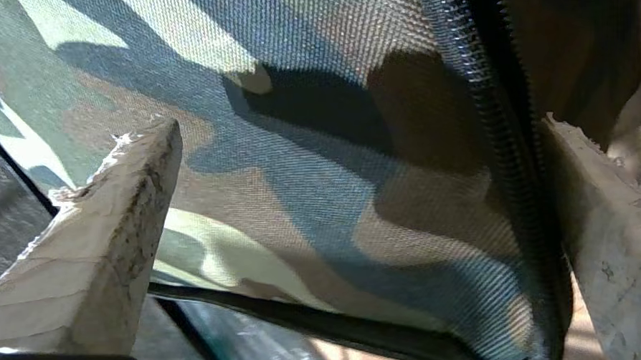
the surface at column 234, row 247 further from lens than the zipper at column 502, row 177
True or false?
True
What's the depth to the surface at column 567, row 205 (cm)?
~10.5 cm
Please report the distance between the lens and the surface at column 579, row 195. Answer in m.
~0.100 m
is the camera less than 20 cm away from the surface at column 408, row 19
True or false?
True
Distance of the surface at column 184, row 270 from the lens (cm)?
~26.3 cm
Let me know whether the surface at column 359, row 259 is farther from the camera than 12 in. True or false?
False
